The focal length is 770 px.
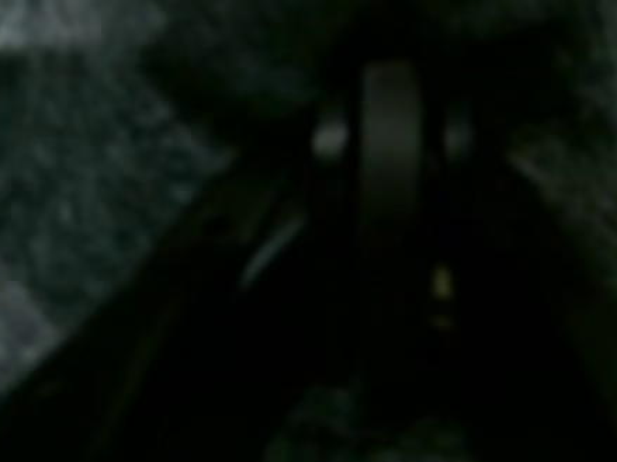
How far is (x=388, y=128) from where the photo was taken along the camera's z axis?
9.9 cm

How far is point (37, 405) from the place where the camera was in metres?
0.065

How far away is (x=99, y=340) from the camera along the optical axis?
2.79 inches

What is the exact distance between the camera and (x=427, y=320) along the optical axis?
10.1 centimetres

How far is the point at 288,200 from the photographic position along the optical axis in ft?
0.296
